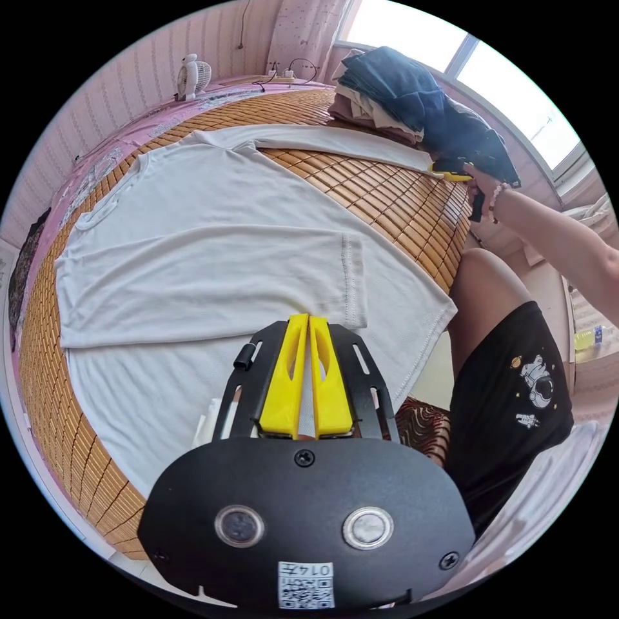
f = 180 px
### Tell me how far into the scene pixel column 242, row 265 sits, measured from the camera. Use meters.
It's 0.172 m away.

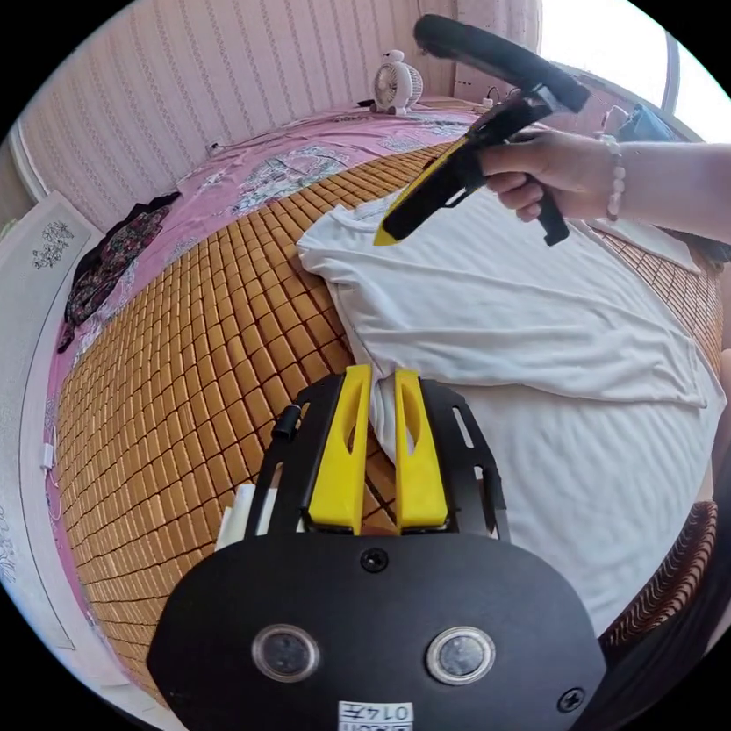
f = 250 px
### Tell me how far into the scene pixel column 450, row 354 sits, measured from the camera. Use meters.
It's 0.216 m away.

